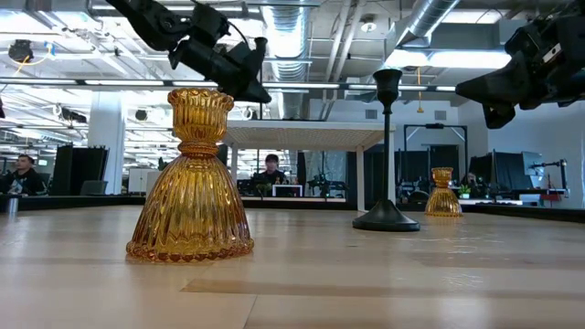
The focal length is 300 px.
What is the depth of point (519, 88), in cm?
37.6
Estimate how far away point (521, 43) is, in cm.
41.0
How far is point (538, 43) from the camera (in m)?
0.39
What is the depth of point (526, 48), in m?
0.41
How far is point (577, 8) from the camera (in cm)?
39.4
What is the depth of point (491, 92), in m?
0.39
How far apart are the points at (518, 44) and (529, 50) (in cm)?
1.9
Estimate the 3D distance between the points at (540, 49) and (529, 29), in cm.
3.5
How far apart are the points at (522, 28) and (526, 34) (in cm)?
0.9
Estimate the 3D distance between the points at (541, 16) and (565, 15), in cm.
2.4
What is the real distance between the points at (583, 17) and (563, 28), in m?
0.12
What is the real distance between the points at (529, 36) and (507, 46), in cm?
4.3
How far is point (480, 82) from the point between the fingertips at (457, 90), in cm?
2.8
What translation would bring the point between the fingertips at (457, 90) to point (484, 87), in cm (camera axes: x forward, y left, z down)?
-1.8, -2.7, 0.1
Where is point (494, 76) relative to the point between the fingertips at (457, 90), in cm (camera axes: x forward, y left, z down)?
-1.9, -3.8, -1.3
